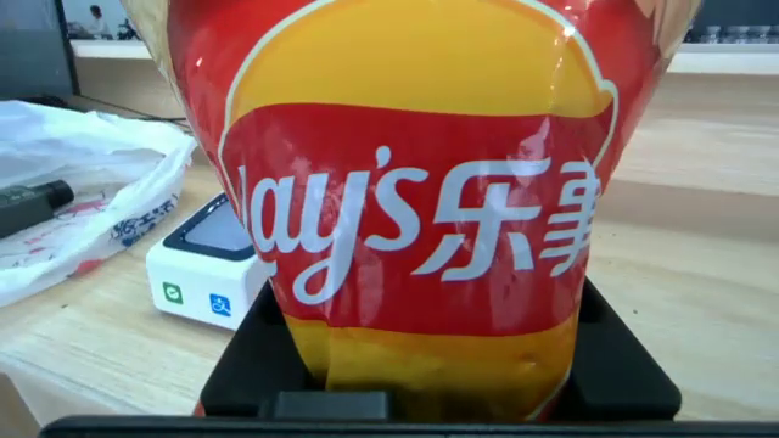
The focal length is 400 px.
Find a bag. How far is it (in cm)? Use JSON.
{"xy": [117, 157], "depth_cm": 55.4}
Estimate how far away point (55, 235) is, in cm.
46.1
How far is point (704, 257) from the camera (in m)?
0.380
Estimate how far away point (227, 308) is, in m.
0.297
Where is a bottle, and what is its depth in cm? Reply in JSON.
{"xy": [28, 205], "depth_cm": 47.4}
